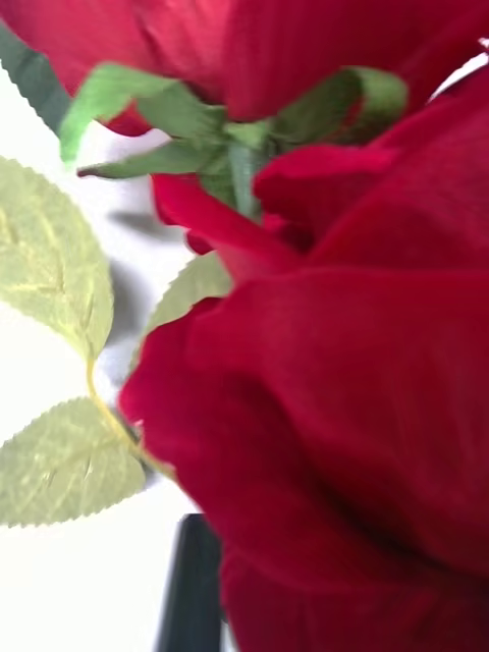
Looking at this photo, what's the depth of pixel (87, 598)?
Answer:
That's 0.107 m.
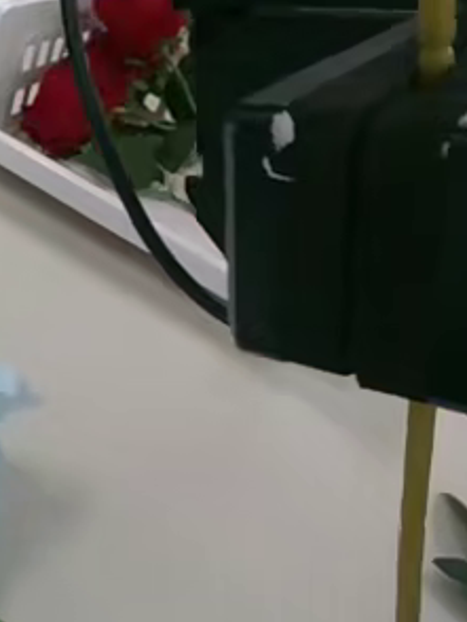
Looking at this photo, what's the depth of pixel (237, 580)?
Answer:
That's 0.435 m.
